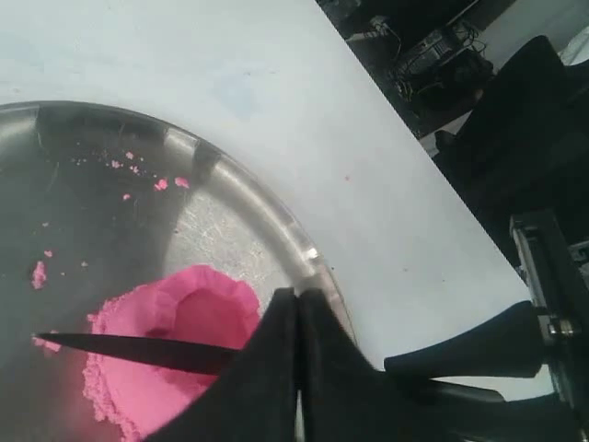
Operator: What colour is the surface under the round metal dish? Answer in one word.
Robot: White
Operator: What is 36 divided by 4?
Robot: It is 9.
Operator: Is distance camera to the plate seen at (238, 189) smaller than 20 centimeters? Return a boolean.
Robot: False
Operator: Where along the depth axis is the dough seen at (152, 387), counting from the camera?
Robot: It's about 17.5 centimeters away.
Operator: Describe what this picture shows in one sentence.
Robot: A black gripper reaches over a round metal dish holding a lump of soft pink material and some crumbs, on a white surface.
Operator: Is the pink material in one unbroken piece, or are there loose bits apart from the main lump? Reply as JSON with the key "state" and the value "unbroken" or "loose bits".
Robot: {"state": "loose bits"}
